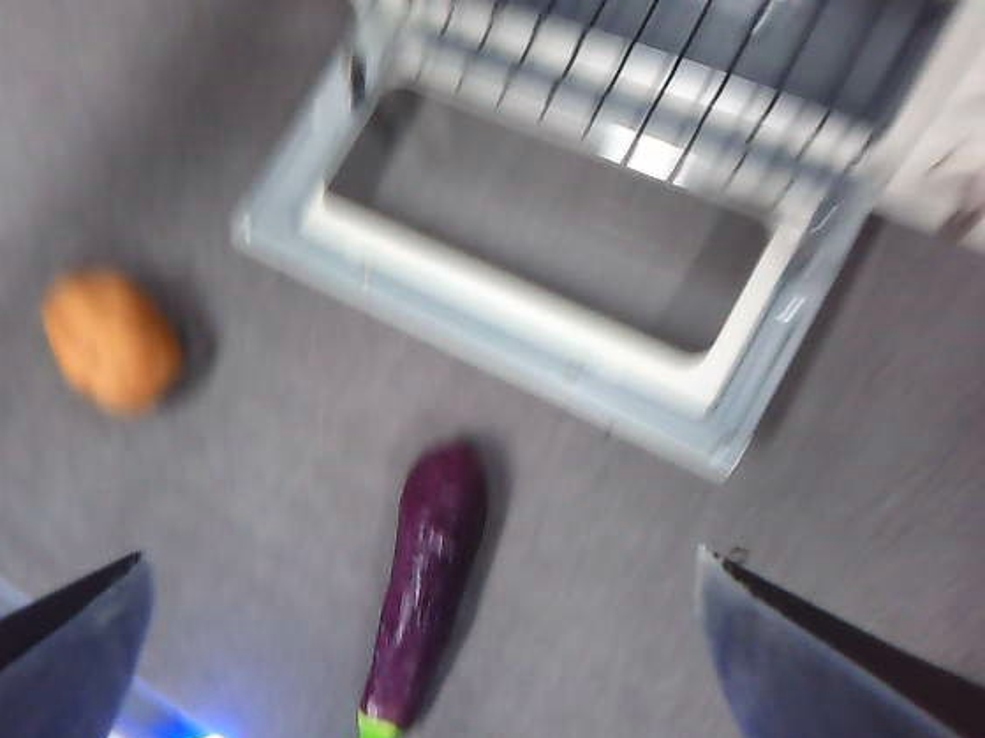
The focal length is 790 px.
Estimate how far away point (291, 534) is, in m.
0.447
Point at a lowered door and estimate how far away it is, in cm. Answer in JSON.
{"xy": [562, 265], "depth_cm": 44.3}
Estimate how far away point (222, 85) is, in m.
0.511
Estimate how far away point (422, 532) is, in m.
0.399
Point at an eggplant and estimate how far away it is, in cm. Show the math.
Position in the image: (422, 597)
Edges: (384, 595), (457, 610)
Size in pixels = √((457 − 384)² + (610 − 595)²) = 75 px
Real size ≈ 3.7 cm
Distance from the camera = focal length × real size / size in pixels = 790 × 3.7 / 75 = 39.0 cm
